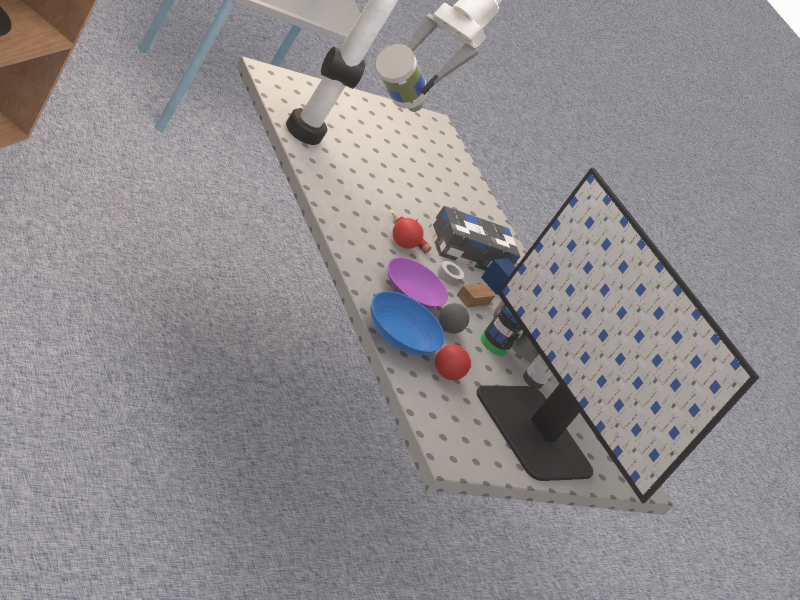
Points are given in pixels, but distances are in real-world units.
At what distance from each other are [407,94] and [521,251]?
69.4 centimetres

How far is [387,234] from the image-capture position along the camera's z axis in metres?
3.00

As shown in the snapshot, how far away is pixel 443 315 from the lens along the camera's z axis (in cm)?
281.9

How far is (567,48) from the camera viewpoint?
6192 millimetres

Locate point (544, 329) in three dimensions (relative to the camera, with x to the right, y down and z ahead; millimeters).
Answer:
(259, 53, 2729)

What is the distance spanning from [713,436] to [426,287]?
1781mm

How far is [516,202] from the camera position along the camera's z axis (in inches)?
192.00

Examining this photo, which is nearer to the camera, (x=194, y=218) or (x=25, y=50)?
(x=25, y=50)

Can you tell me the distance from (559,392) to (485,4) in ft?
2.29

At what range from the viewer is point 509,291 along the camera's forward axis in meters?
2.80

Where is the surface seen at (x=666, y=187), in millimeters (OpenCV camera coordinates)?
(988, -417, 5642)

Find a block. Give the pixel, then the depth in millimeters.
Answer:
(475, 295), 2948 millimeters

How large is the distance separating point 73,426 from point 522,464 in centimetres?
95.6

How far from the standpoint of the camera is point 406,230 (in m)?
2.96

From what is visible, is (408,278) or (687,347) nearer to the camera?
(687,347)

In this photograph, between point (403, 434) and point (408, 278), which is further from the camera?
point (408, 278)

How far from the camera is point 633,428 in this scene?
256.8 cm

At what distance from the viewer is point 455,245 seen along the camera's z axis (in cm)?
303.5
